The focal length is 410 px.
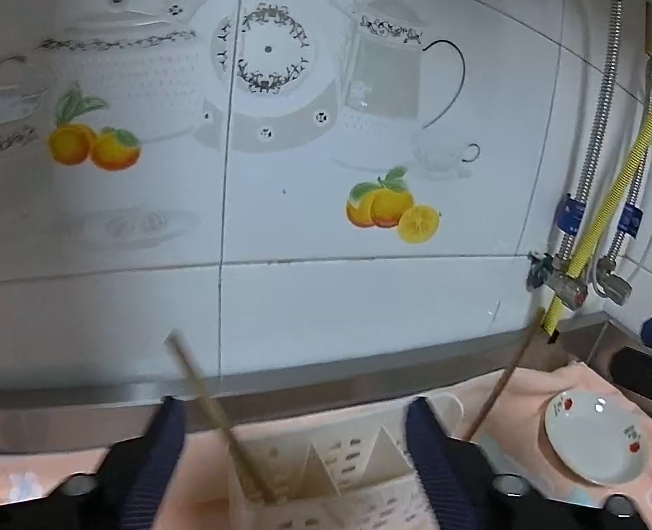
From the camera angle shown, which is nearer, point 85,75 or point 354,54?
point 85,75

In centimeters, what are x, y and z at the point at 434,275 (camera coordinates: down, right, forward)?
(1.0, 10.9, 40.2)

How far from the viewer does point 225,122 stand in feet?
0.867

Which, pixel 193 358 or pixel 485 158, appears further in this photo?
pixel 485 158

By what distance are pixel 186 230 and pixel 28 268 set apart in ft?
0.421

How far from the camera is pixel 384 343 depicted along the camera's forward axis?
41.6 cm

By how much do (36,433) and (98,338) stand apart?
113 millimetres

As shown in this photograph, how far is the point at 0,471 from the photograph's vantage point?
10.12 inches

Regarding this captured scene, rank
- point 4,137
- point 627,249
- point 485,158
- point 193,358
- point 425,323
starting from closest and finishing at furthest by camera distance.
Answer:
1. point 4,137
2. point 193,358
3. point 485,158
4. point 425,323
5. point 627,249

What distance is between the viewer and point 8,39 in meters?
0.174

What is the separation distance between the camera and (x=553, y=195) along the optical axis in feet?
1.401

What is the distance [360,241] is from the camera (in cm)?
35.1

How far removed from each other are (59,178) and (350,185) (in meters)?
0.219

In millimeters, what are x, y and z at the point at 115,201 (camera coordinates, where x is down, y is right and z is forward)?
(-47, -145, 255)

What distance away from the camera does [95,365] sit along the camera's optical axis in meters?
0.299

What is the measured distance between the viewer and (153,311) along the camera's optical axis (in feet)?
0.992

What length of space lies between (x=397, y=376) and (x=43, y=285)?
344 mm
